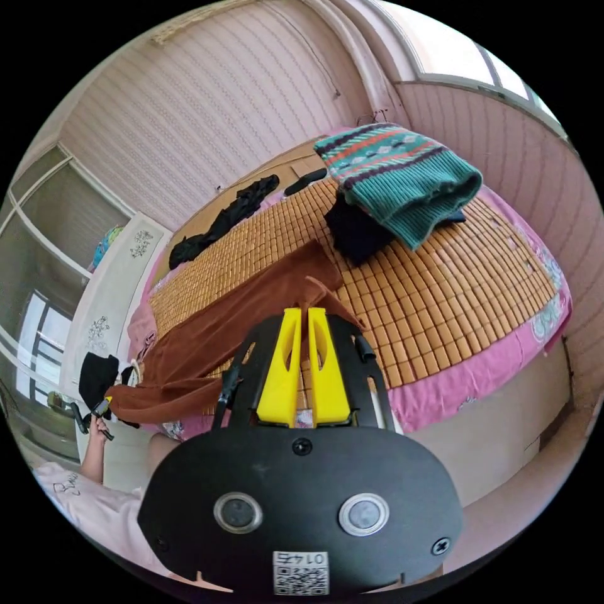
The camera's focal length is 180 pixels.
Q1. For this image, determine the depth of pixel (246,197). [meters]
A1. About 0.867 metres from the camera.

Q2. Estimate the camera's range to pixel (362,457). [meters]
A2. I'd say 0.039 metres.

Q3. How far does the camera sit from pixel (223,260) (meters)?
A3. Close to 0.721 metres.

Q4. Compute the norm of the vector from pixel (307,216) to pixel (190,169). [meters]
A4. Approximately 1.625 metres.

